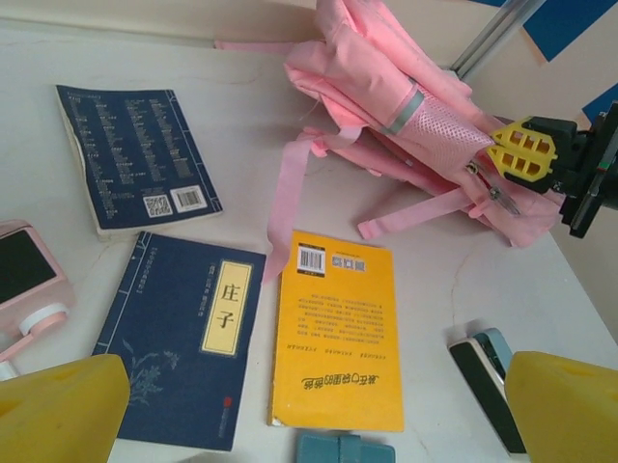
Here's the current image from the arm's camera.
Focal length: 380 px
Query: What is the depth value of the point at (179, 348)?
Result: about 34.2 centimeters
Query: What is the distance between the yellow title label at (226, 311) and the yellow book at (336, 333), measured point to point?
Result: about 12.3 centimeters
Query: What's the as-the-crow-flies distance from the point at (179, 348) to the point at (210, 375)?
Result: about 3.7 centimeters
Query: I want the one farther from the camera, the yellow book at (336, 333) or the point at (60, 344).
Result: the yellow book at (336, 333)
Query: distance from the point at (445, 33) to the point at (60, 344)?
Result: about 80.6 centimeters
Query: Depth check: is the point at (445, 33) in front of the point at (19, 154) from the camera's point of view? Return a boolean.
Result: false
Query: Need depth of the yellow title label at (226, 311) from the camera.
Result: about 37.1 centimeters
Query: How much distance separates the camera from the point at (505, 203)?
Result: about 38.4 centimeters
